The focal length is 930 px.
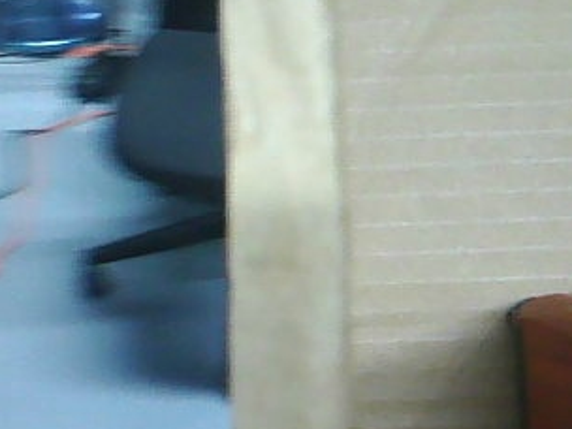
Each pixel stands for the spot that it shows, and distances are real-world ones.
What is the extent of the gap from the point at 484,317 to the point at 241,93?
17.8 cm

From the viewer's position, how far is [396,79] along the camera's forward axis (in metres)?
0.246

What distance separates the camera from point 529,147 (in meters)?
0.248

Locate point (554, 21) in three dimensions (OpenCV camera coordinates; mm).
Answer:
(71, -51, 250)

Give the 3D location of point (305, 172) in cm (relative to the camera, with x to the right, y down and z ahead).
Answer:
(0.2, -0.4, 7.8)

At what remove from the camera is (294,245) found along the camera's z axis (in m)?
0.077

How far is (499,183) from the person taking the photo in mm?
248

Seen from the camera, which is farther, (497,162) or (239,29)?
(497,162)

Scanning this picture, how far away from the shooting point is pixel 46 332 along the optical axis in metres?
1.345

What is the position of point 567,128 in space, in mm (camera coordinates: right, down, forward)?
(75, -23, 250)

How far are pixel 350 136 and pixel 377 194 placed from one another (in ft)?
0.055

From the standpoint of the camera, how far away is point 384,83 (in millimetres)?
246

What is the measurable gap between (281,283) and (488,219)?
17.8 cm

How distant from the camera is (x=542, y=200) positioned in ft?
0.815

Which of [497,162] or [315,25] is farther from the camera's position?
[497,162]

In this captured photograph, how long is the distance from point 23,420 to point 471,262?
1.023 m

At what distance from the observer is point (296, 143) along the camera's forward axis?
7.9cm

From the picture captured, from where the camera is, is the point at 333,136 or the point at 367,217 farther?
the point at 367,217

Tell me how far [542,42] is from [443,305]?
7.5 centimetres

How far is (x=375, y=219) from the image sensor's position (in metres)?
0.246

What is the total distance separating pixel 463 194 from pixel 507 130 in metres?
0.020
